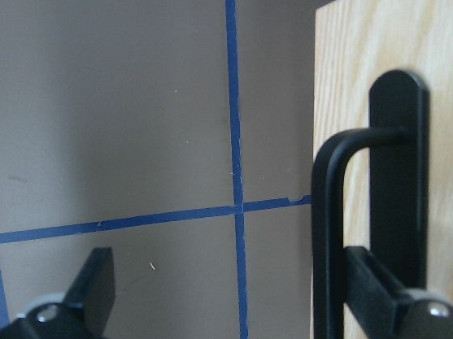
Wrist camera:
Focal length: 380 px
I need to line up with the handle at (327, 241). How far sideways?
1.3 in right

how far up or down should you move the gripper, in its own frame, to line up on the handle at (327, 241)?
0.7 in up

